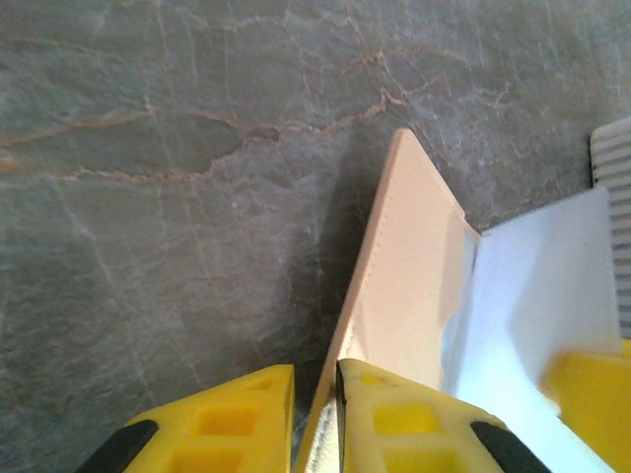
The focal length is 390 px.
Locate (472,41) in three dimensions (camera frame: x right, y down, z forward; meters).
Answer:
(0.082, -0.099, 0.194)

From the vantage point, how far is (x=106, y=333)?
83mm

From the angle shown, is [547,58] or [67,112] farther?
[547,58]

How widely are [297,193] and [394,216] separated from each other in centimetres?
3.0

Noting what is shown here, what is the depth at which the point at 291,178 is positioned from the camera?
0.117 metres

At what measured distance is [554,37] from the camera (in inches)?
10.34

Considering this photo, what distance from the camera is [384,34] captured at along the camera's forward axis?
6.00 inches

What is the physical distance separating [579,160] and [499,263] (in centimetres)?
16.0

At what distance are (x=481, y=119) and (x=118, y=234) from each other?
173 millimetres

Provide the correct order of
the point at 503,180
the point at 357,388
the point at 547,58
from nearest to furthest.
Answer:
the point at 357,388
the point at 503,180
the point at 547,58

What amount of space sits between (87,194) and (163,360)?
41 mm

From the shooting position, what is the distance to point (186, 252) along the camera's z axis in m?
0.095

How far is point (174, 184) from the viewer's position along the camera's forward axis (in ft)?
0.314

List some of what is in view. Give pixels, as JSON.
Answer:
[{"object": "credit card", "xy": [538, 287]}]

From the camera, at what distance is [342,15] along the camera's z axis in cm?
14.0

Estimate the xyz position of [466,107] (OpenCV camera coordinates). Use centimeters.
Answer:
(7.4, -6.1, 18.3)

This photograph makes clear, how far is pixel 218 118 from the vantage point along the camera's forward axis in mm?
105

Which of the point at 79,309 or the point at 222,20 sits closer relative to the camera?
the point at 79,309
